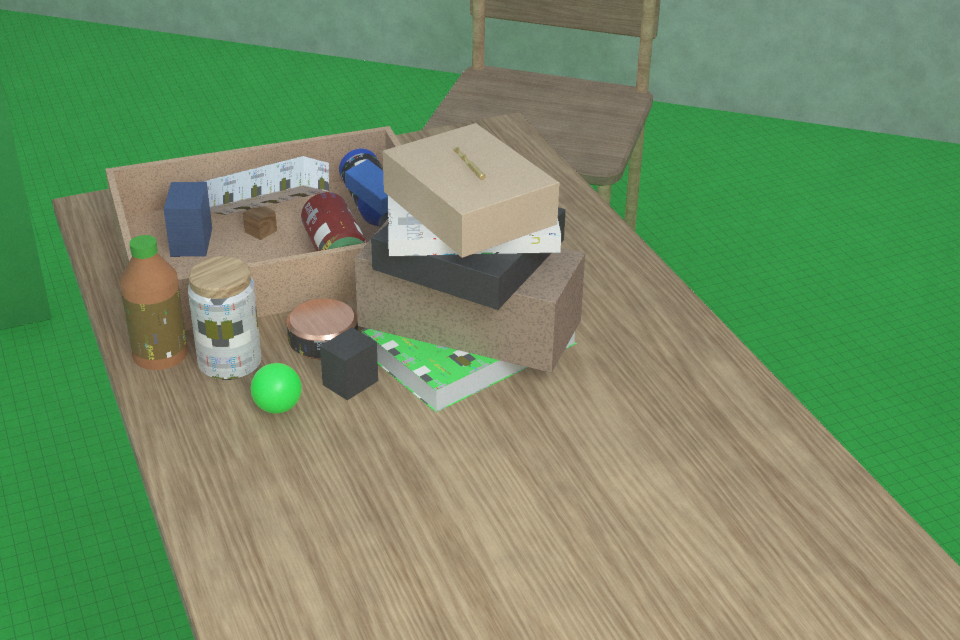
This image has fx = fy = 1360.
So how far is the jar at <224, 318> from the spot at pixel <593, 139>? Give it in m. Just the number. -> 1.45
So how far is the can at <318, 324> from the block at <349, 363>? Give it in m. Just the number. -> 0.11
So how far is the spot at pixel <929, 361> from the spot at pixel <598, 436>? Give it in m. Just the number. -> 1.70
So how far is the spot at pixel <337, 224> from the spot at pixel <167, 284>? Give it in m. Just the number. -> 0.27
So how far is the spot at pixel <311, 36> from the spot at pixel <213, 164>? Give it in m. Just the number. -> 2.43
